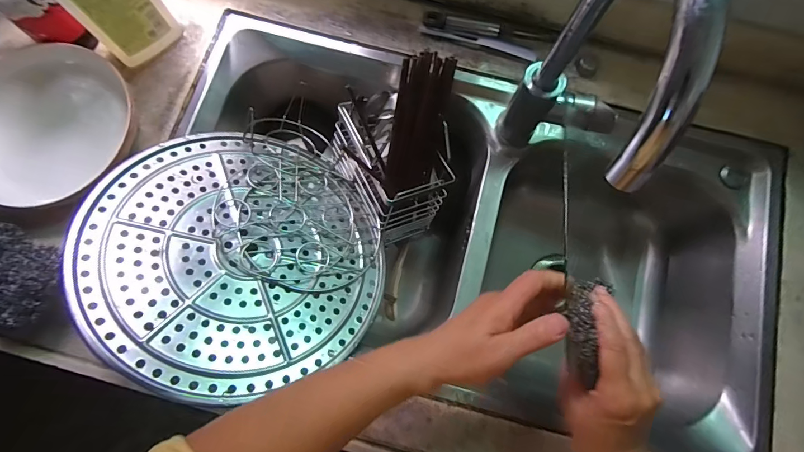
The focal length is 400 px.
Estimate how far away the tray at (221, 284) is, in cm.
45.7
